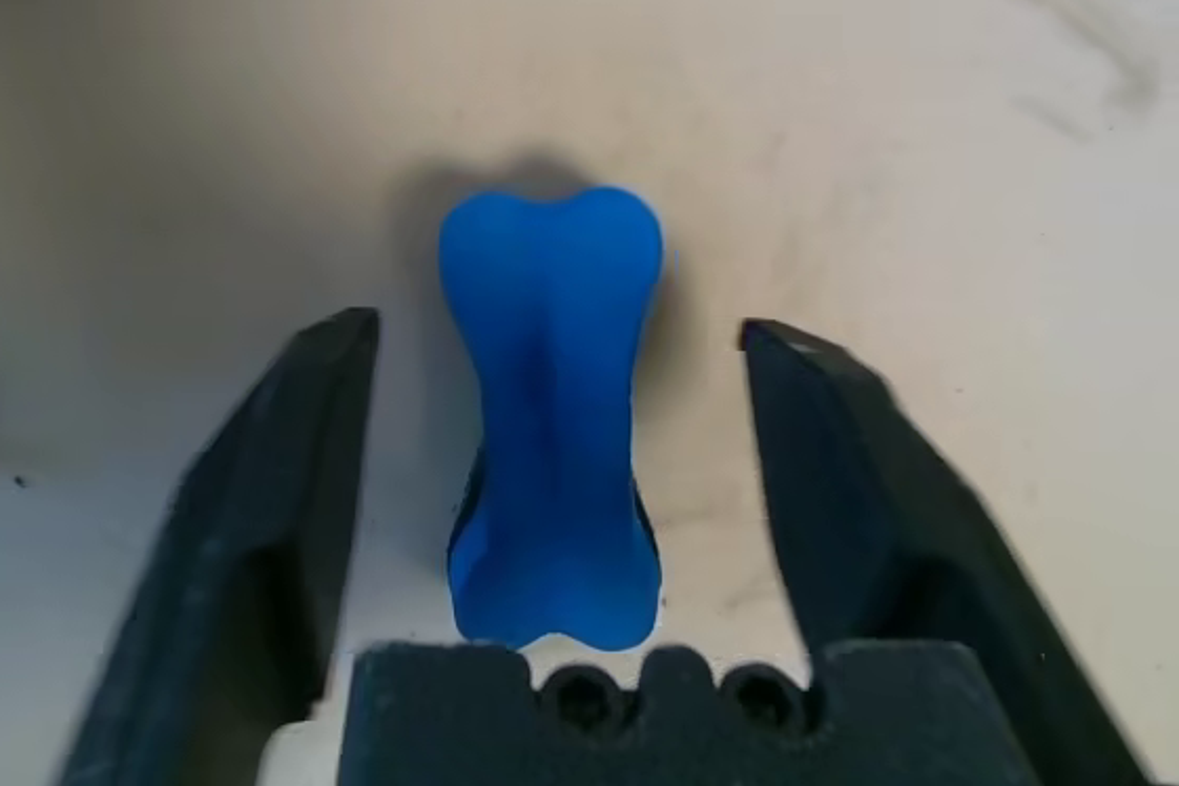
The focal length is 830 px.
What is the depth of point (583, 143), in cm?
13.1
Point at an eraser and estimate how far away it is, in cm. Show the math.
Position in the image: (555, 412)
Endpoints: (551, 200), (551, 633)
Size in the image = 633 - 200 = 433 px
Physical size ~ 5.9 cm
Distance = focal length * physical size / size in the image = 830 * 5.9 / 433 = 11.3 cm
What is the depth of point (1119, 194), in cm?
13.2
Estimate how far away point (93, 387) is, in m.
0.131
